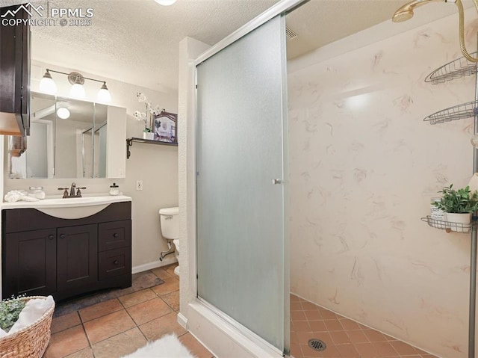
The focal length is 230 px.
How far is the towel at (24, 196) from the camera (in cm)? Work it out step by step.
Opposite edges: (4, 200), (39, 199)
Actual size ≈ 30.4 cm
Apparent size = √((39 - 4)² + (200 - 199)²) = 35 px
Depth = focal length × actual size / apparent size = 230 × 30.4 / 35 = 199.8 cm
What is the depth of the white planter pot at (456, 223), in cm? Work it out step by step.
Opposite edges: (446, 220), (470, 220)
Actual size ≈ 13.6 cm
Apparent size = 470 - 446 = 24 px
Depth = focal length × actual size / apparent size = 230 × 13.6 / 24 = 130.3 cm
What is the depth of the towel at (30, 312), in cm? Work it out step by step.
Opposite edges: (6, 333), (51, 295)
Actual size ≈ 39.1 cm
Apparent size = √((51 - 6)² + (333 - 295)²) = 59 px
Depth = focal length × actual size / apparent size = 230 × 39.1 / 59 = 152.4 cm
